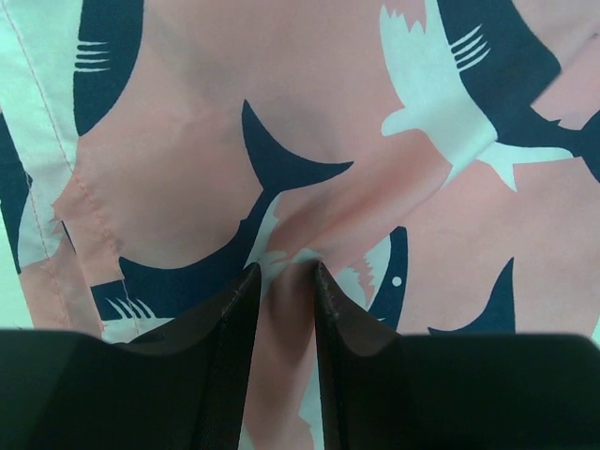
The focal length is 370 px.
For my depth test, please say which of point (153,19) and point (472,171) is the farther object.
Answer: I'd go with point (472,171).
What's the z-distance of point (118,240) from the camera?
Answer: Roughly 13.1 cm.
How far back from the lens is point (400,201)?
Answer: That's 14.6 cm.
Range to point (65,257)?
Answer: Approximately 12.9 cm.
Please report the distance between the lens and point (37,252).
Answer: Looks like 12.6 cm.
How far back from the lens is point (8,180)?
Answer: Estimated at 11.8 cm.
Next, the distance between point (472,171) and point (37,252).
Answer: Somewhere around 17.1 cm.
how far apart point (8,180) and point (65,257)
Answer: Best guess: 3.0 cm.
